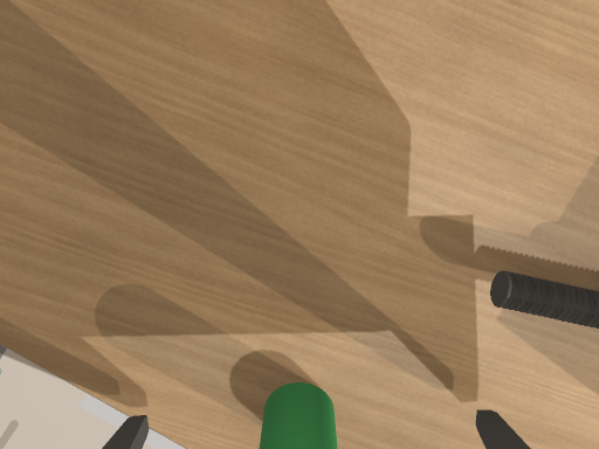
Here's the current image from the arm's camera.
How far away from the viewer does the bolt at (545, 298) sit? (in mm) Format: JSON
Answer:
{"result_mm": 94}
If you measured straight from the surface at (241, 85) to the bolt at (545, 298) with a ruler, what would you get? (in mm) Format: JSON
Answer:
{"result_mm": 74}
From the camera, how far is the surface at (428, 364)? (in mm) Format: JSON
Answer:
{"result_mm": 112}
For this image, determine the depth of the surface at (339, 222). (in mm) Format: JSON
Answer:
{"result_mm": 101}
Please verify whether the lens is less than 40 mm from the surface at (192, 78). Format: JSON
Answer:
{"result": false}
